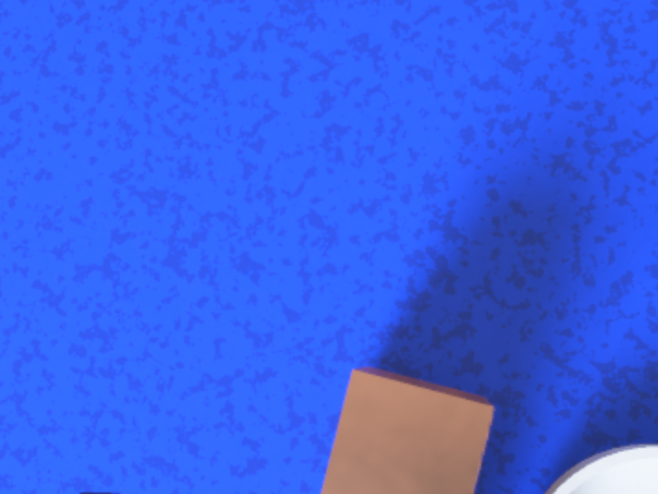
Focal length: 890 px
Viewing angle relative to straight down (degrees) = 10
